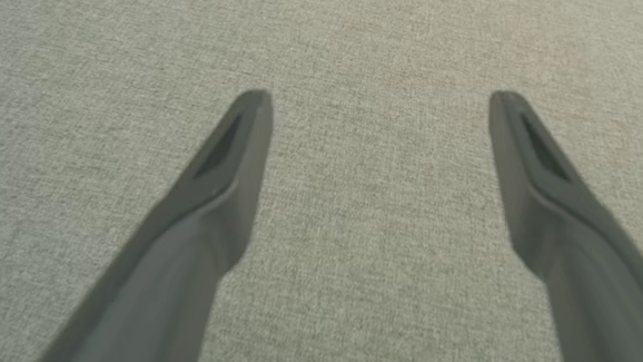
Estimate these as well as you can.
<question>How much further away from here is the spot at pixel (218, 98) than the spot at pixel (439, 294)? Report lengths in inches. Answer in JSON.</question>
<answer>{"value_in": 1.6}</answer>
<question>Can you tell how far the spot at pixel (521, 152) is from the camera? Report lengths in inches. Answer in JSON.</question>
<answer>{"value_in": 3.4}</answer>
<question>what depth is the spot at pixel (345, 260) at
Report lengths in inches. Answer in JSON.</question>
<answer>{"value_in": 7.7}</answer>
